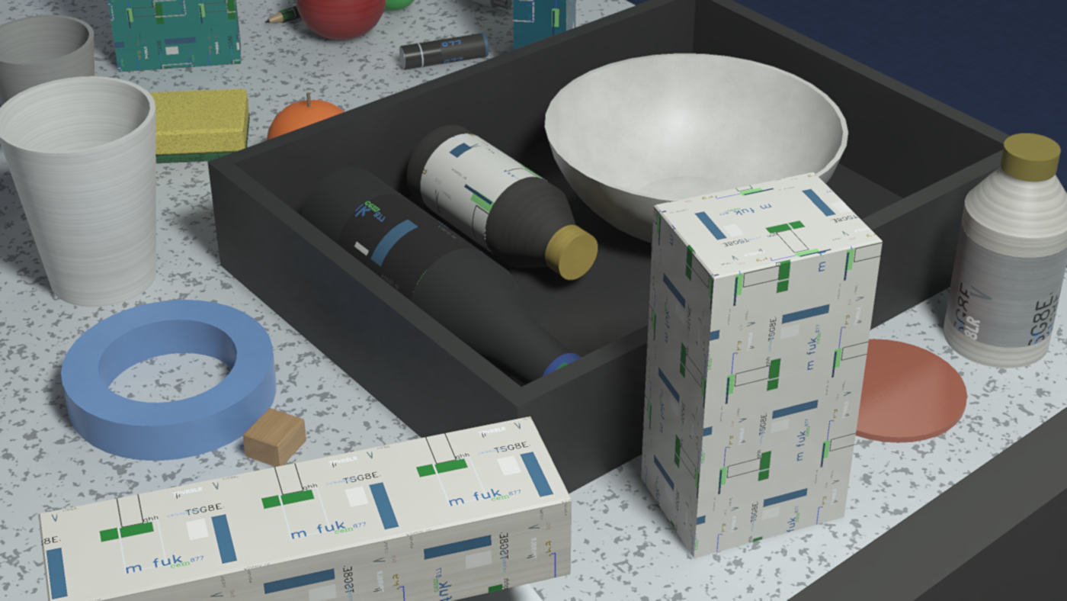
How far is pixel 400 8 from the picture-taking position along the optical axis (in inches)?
53.73

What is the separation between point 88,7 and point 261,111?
23.3cm

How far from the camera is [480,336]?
95.0 cm

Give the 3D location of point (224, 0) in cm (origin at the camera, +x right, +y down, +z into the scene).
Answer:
(-22.6, -22.0, 127.0)

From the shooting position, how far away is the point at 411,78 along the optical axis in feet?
4.205

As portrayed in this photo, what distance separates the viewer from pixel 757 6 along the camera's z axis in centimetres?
276.3

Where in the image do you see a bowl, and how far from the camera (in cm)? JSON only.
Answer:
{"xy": [687, 132], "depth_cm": 116.9}

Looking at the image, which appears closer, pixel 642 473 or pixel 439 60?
pixel 642 473

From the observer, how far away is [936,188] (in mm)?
1012

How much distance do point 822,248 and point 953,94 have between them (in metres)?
1.822

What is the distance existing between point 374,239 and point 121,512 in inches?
16.08

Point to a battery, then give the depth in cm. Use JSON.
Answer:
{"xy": [443, 51], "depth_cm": 128.9}

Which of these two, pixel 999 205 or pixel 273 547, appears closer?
pixel 273 547

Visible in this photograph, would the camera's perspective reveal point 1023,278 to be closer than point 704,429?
No

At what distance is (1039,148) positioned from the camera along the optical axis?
0.944 meters

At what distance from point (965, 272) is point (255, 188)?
0.411 metres

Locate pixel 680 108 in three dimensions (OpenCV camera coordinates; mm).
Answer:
(100, -129, 1170)

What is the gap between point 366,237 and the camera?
1008 millimetres

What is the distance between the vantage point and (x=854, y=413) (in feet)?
2.790
